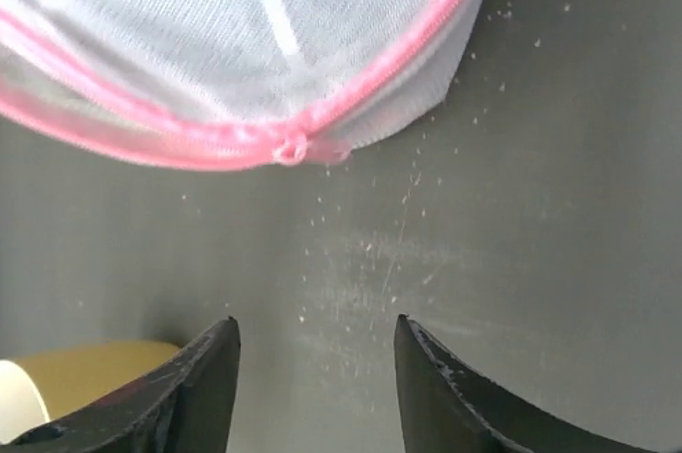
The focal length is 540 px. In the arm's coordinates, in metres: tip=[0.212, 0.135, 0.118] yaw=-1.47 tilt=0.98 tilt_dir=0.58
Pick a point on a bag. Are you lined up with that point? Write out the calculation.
Bag: pixel (234, 19)
Going straight down, the gripper lands at: (458, 294)
Gap right in the picture ≈ -0.012 m
Gap up in the picture ≈ 0.081 m
Picture right, in the arm's axes = (cos(yaw), sin(yaw)) = (cos(-1.47), sin(-1.47)) = (0.101, -0.995)
Picture up, in the arm's axes = (-sin(yaw), cos(yaw)) = (0.995, 0.101)
Move = gap right × picture right + gap up × picture up = -0.012 × (0.101, -0.995) + 0.081 × (0.995, 0.101) = (0.079, 0.020) m
New position = tip + move = (0.212, 0.135) + (0.079, 0.020) = (0.291, 0.155) m
Length of the move = √(0.079² + 0.020²) = 0.081 m
Lined up (within 0.02 m)? 0.081 ≥ 0.02, so no
